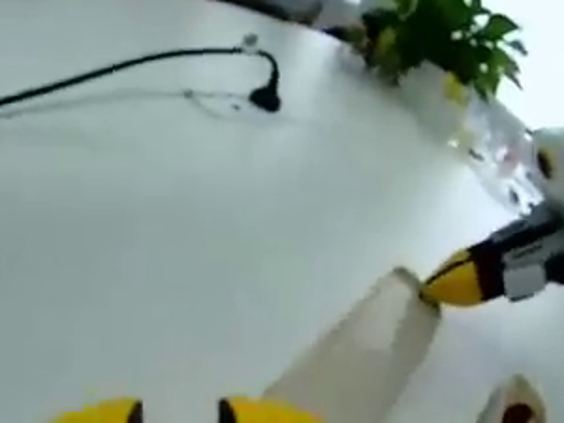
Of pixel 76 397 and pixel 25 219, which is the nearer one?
pixel 76 397

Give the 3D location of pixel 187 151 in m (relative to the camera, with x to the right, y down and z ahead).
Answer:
(-0.070, -0.045, 0.286)

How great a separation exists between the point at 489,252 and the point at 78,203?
0.278 meters

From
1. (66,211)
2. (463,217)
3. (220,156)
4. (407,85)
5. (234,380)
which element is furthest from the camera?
(407,85)

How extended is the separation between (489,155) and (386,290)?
43.52 inches

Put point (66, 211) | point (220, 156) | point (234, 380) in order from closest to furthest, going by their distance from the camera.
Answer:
point (234, 380)
point (66, 211)
point (220, 156)

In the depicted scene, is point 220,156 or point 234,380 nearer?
point 234,380

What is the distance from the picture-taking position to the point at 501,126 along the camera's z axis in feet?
4.562

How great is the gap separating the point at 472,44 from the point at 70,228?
97.8cm

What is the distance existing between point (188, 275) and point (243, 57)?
45.3 centimetres

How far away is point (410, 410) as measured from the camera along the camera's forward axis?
19.9 centimetres

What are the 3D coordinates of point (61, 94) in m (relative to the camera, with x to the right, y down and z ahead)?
(-0.171, -0.096, 0.268)

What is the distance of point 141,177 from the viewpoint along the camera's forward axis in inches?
9.32

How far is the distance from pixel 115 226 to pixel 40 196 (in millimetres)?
46

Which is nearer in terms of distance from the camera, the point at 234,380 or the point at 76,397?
the point at 76,397

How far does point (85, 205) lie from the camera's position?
0.638 feet

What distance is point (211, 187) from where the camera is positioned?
0.265m

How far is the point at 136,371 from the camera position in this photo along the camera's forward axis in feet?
0.462

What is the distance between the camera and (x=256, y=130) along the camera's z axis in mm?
374

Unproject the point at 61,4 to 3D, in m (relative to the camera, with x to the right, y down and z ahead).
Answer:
(-0.301, -0.312, 0.452)

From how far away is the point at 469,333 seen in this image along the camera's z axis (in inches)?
11.50

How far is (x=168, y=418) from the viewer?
0.133 m

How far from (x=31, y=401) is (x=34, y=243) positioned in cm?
8.0
